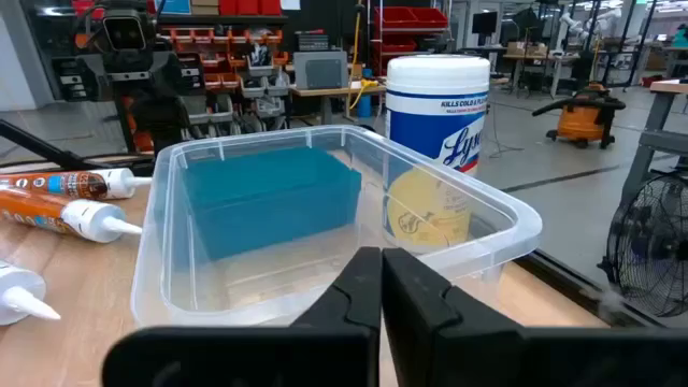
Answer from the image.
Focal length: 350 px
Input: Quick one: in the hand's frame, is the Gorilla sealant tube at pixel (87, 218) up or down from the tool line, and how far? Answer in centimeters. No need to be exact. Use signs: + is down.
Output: +12
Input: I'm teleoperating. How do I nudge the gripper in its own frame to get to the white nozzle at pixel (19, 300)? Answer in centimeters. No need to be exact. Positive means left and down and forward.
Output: +29, +13, +15
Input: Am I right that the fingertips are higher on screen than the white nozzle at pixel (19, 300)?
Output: yes
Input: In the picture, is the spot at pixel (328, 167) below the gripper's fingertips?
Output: no
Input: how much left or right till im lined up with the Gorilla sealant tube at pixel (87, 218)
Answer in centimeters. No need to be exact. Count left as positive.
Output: +32
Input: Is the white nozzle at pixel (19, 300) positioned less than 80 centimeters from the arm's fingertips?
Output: yes
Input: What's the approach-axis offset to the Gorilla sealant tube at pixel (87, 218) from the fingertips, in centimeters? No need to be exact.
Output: 28
